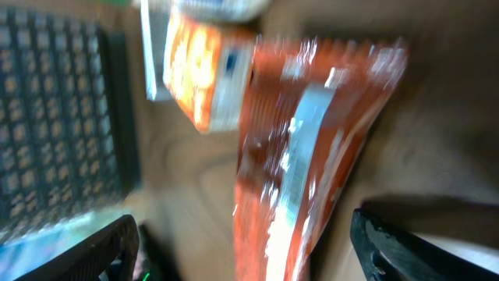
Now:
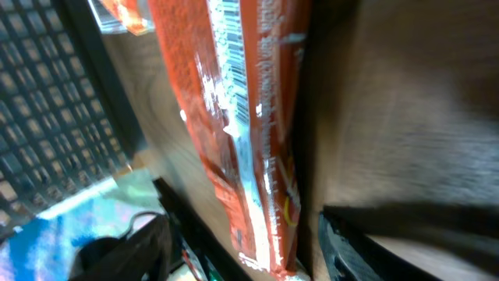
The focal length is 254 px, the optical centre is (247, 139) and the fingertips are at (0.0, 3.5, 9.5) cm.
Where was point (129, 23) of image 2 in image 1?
[199, 122]
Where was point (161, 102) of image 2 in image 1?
[179, 162]
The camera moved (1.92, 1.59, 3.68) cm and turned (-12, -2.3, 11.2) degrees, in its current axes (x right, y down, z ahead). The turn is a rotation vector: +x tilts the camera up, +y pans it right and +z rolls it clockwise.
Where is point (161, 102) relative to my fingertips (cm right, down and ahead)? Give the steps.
Match in image 1: (179, 162)
Lens distortion: small
Without the rotation = (179, 162) rotated by (12, 2.3, -11.2) degrees = (190, 121)
Parallax in x = 190 - 161 = 29 px
Pixels from centre = 190 - 247 = -57 px
Depth = (focal length * move right - pixels from centre * move ahead) / parallax = (254 * 1.92 - (-57) * 3.68) / 29 = (487.68 - (-209.76)) / 29 = 697.44 / 29 = 24.0 cm
Right of the camera = (x - centre x) * depth / focal length = (161 - 247) * 24.0 / 254 = -8.1 cm
Down from the camera = (y - centre y) * depth / focal length = (102 - 139) * 24.0 / 254 = -3.5 cm
Offset = (right, down, depth) - fingertips = (-8.1, -3.5, 24.0) - (0.0, 3.5, 9.5) = (-8.1, -7.0, 14.5) cm
Is that point where the fingertips would close? no
